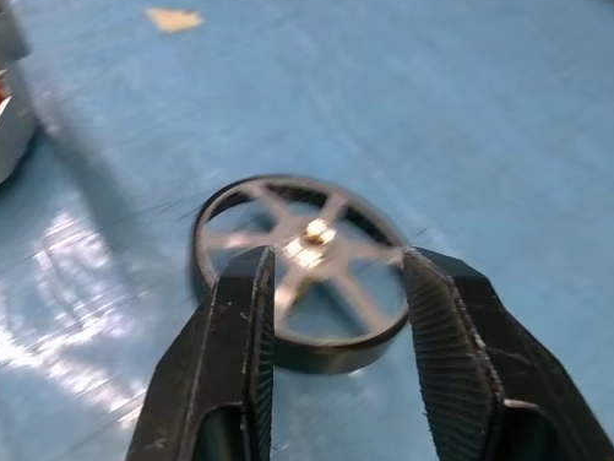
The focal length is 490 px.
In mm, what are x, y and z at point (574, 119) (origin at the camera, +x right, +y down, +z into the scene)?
(145, -61, 268)

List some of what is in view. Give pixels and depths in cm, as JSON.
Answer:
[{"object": "spoked rotor", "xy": [302, 274], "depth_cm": 16.7}]

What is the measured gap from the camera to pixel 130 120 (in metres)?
0.23

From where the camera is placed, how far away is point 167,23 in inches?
10.70

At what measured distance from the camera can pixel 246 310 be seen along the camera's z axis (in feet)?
0.24

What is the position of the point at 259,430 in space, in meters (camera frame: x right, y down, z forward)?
(-0.006, 0.026, 0.064)

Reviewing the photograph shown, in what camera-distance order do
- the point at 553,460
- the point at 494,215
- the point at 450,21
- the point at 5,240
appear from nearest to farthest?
1. the point at 553,460
2. the point at 5,240
3. the point at 494,215
4. the point at 450,21

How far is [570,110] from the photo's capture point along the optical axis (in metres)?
0.27

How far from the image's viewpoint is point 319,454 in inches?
6.42

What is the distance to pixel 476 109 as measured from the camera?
263 mm

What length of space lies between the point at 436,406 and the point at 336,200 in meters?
0.12

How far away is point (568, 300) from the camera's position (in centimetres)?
20.6

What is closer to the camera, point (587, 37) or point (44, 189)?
point (44, 189)

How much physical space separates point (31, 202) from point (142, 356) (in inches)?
3.34

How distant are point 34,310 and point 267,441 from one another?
0.454 ft

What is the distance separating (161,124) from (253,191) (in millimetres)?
73

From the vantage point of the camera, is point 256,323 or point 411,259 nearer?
point 256,323

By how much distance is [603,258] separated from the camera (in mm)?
220
